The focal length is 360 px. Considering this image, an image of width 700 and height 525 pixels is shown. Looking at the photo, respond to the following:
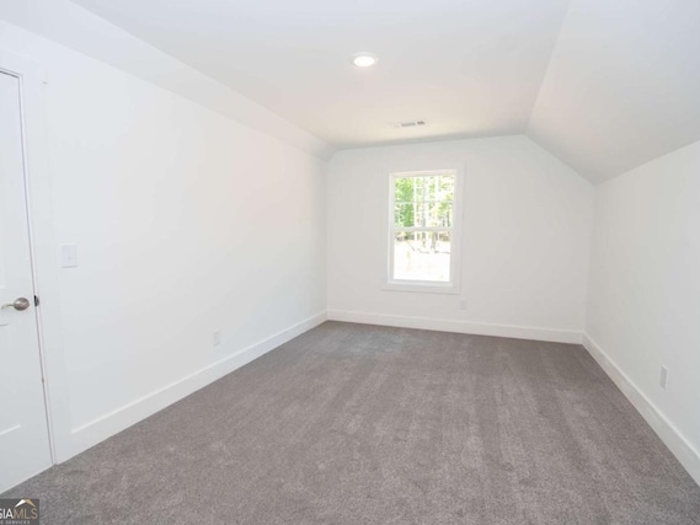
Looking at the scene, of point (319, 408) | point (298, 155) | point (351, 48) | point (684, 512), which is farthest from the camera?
point (298, 155)

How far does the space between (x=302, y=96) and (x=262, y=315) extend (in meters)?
2.13

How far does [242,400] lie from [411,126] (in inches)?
121

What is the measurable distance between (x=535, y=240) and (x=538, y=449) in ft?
9.00

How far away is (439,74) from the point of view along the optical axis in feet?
8.31

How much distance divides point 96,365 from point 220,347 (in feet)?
3.54

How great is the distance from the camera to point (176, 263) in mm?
2713

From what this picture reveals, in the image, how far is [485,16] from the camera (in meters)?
1.85

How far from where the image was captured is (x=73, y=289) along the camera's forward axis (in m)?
2.05

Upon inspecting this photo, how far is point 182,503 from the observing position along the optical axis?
67.3 inches

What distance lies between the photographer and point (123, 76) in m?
2.26

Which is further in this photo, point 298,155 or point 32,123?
point 298,155

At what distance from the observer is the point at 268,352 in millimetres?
3812

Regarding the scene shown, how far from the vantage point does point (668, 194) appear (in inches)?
92.4

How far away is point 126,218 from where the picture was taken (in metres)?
2.33

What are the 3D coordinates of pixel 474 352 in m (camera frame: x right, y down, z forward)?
(1.34, 0.96, 3.85)

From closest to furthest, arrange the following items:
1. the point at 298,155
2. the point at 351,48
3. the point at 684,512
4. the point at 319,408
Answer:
the point at 684,512 < the point at 351,48 < the point at 319,408 < the point at 298,155

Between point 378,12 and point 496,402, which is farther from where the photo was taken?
point 496,402

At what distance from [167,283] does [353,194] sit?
291 cm

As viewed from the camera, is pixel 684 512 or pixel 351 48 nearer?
pixel 684 512

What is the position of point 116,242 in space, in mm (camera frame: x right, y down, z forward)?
(-1464, -124, 2274)

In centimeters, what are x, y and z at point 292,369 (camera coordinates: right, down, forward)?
(-54, 100, 336)

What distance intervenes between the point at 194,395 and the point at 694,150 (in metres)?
3.69
